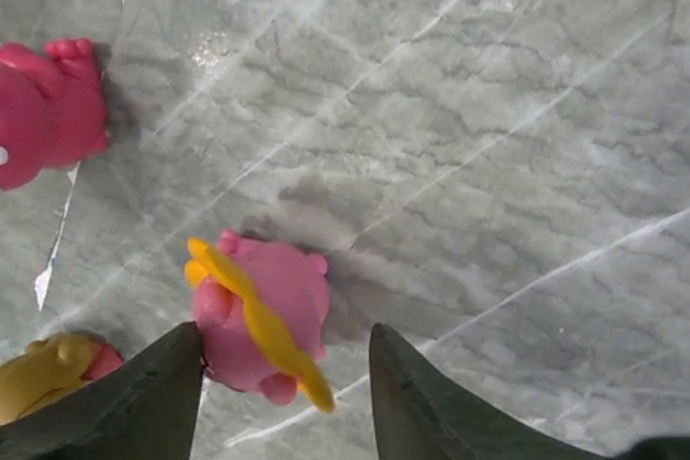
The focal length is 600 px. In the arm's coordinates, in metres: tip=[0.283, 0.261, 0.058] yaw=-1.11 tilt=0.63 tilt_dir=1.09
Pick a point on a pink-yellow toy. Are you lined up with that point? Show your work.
Pink-yellow toy: at (261, 294)
Spot straight below the gripper: (283, 338)
Gap right in the image ≈ -0.005 m
Gap up in the image ≈ 0.012 m
Image right, in the arm's axes = (cos(yaw), sin(yaw)) = (cos(-1.11), sin(-1.11)) = (0.445, -0.896)
Image up, in the arm's axes = (-sin(yaw), cos(yaw)) = (0.896, 0.445)
Move = gap right · image right + gap up · image up = -0.005 · (0.445, -0.896) + 0.012 · (0.896, 0.445) = (0.009, 0.010) m
New position = tip + move = (0.283, 0.261) + (0.009, 0.010) = (0.292, 0.271) m
Distance to move = √(0.009² + 0.010²) = 0.013 m
Lined up (within 0.02 m)? 0.013 < 0.02, so yes
